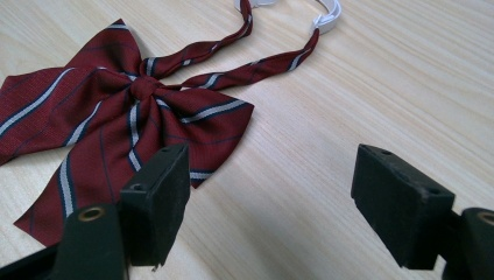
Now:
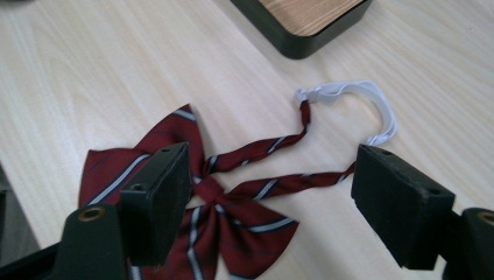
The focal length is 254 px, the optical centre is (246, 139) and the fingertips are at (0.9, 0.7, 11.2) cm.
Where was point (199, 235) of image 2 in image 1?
[141, 133]
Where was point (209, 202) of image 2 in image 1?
[147, 96]
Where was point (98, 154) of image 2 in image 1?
[19, 77]
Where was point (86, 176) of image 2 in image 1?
[3, 96]
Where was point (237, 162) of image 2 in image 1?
[177, 63]
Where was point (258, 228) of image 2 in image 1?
[207, 111]
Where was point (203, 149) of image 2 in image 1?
[139, 54]
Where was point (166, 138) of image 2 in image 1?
[98, 53]
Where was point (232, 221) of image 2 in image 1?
[177, 113]
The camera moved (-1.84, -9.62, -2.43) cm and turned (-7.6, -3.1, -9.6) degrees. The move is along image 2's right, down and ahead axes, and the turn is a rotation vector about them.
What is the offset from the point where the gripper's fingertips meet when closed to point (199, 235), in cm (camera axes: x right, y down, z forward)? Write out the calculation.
Same point in image 1: (141, 133)
Lens distortion: small
Without the rotation = (141, 133) rotated by (7.6, 3.1, 9.6) degrees = (160, 83)
Shift in y = 83 - 235 = -152 px
Pixels from centre = 83 - 139 = -56 px
Depth = (focal length * move down - pixels from centre * move ahead) / shift = (254 * (-9.62) - (-56) * (-2.43)) / (-152) = (-2443.48 - 136.08) / (-152) = -2579.56 / (-152) = 17.0 cm
Right of the camera = (x - centre x) * depth / focal length = (199 - 246) * 17.0 / 254 = -3.1 cm
Down from the camera = (y - centre y) * depth / focal length = (235 - 139) * 17.0 / 254 = 6.4 cm
From the fingertips = (right, down, depth) - fingertips = (-3.1, 6.4, 17.0) - (0.9, 0.7, 11.2) = (-4.0, 5.7, 5.8) cm
Between the fingers? no
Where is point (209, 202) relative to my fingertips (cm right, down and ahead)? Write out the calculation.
Same point in image 1: (147, 96)
Lens distortion: small
Without the rotation = (147, 96) rotated by (7.6, 3.1, 9.6) degrees = (171, 46)
Shift in y = 46 - 202 = -156 px
Pixels from centre = 46 - 139 = -93 px
Depth = (focal length * move down - pixels from centre * move ahead) / shift = (254 * (-9.62) - (-93) * (-2.43)) / (-156) = (-2443.48 - 225.99) / (-156) = -2669.47 / (-156) = 17.1 cm
Right of the camera = (x - centre x) * depth / focal length = (209 - 246) * 17.1 / 254 = -2.5 cm
Down from the camera = (y - centre y) * depth / focal length = (202 - 139) * 17.1 / 254 = 4.2 cm
From the fingertips = (right, down, depth) - fingertips = (-2.5, 4.2, 17.1) - (0.9, 0.7, 11.2) = (-3.4, 3.5, 5.9) cm
Between the fingers? no
